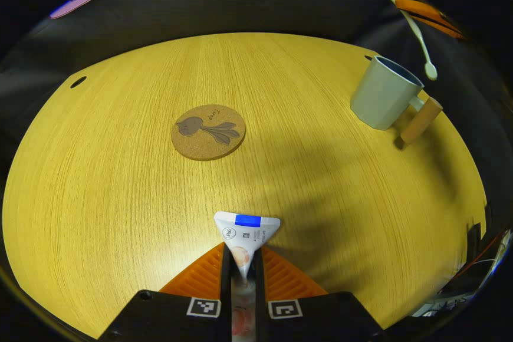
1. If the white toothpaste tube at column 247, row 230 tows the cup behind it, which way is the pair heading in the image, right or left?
left
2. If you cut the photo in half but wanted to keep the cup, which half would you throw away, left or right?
left
